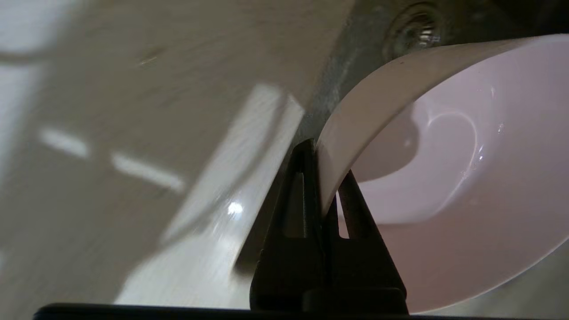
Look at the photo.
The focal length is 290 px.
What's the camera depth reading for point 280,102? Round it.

about 20 centimetres

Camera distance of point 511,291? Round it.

about 56 centimetres

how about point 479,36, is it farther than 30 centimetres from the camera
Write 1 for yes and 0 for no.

1

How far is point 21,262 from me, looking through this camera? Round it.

about 19 centimetres

